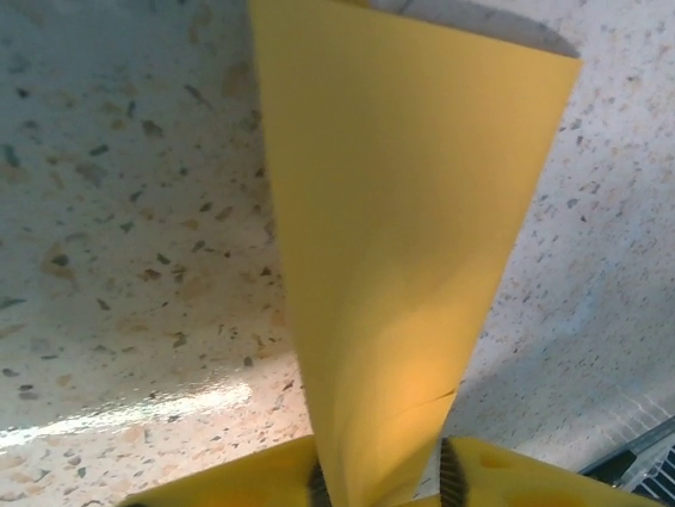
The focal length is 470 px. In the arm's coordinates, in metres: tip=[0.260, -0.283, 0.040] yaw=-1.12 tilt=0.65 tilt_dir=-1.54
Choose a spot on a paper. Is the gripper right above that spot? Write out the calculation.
Paper: pixel (409, 128)
Going straight down, the gripper lands at: (340, 392)
Gap right in the image ≈ 0.022 m
Gap up in the image ≈ 0.053 m
Image right, in the arm's axes = (cos(yaw), sin(yaw)) = (cos(-1.12), sin(-1.12)) = (0.436, -0.900)
Image up, in the arm's axes = (-sin(yaw), cos(yaw)) = (0.900, 0.436)
Move = gap right × image right + gap up × image up = 0.022 × (0.436, -0.900) + 0.053 × (0.900, 0.436) = (0.057, 0.003) m
New position = tip + move = (0.260, -0.283) + (0.057, 0.003) = (0.317, -0.280) m
Distance to move = √(0.057² + 0.003²) = 0.057 m
Lined up (within 0.02 m)? 0.057 ≥ 0.02, so no
